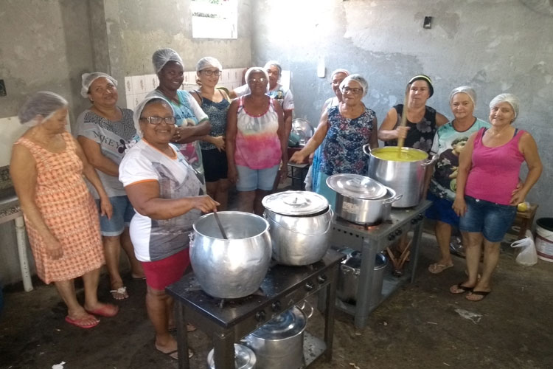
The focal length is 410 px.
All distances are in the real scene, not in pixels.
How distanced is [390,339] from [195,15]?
13.5 ft

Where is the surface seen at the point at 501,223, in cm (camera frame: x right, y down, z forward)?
(164, 28, 299)

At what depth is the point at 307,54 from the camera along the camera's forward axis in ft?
17.6

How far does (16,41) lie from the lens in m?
2.91

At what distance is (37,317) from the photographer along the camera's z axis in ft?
9.59

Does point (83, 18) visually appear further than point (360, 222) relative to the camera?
Yes

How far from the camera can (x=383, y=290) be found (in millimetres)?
3209

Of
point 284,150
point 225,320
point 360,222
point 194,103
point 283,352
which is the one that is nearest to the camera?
point 225,320

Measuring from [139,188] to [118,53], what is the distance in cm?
191

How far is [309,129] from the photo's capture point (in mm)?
5117

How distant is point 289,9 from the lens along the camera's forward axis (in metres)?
5.38

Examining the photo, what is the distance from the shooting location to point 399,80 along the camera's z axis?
4617mm

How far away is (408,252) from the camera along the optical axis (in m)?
3.50

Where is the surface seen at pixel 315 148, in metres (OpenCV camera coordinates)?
(0.31, -0.28, 3.26)

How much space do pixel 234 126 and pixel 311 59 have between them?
230cm

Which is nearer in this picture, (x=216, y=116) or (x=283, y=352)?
(x=283, y=352)

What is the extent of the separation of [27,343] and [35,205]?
99 cm

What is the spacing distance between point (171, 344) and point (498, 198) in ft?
8.07

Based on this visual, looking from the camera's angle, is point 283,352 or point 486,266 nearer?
point 283,352

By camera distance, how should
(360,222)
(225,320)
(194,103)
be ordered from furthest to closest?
(194,103)
(360,222)
(225,320)

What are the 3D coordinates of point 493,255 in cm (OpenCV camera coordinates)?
(167, 55, 316)

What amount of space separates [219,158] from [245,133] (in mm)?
366

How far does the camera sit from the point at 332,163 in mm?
3289
